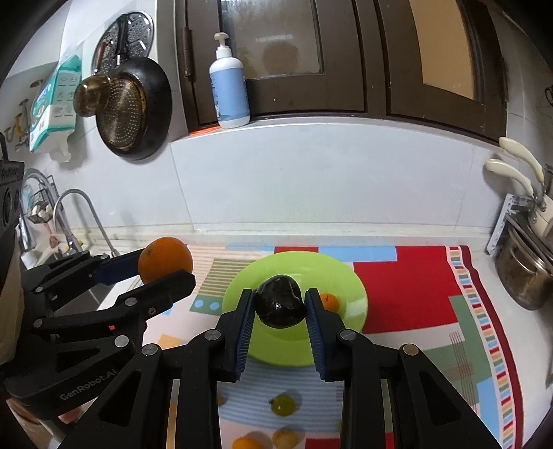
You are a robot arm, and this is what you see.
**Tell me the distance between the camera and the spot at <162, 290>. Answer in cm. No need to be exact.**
11 cm

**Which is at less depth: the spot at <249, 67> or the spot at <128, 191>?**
the spot at <249, 67>

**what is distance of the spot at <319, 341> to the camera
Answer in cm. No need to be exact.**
8 cm

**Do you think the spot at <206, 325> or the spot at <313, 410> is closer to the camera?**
the spot at <313, 410>

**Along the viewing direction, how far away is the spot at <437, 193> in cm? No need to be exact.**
32 cm

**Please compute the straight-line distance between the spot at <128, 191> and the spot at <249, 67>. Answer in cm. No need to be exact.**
40 cm

